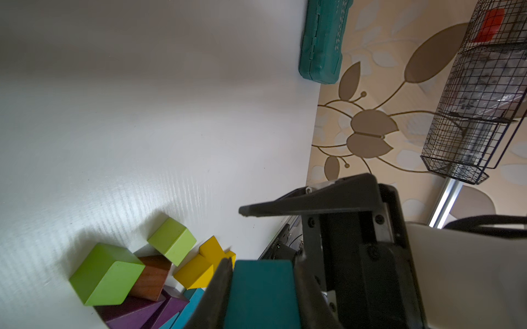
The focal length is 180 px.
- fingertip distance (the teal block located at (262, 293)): 1.9 centimetres
